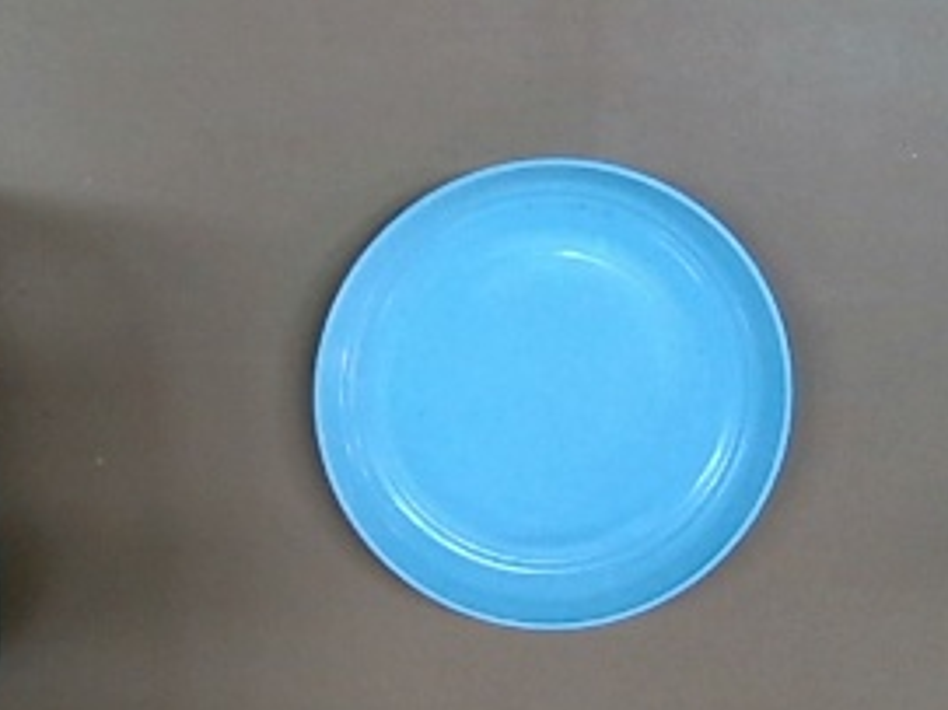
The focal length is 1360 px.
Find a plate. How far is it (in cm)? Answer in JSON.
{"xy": [550, 365], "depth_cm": 57.9}
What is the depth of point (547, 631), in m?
0.596
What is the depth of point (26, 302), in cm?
57.6
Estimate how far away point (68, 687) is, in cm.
59.5
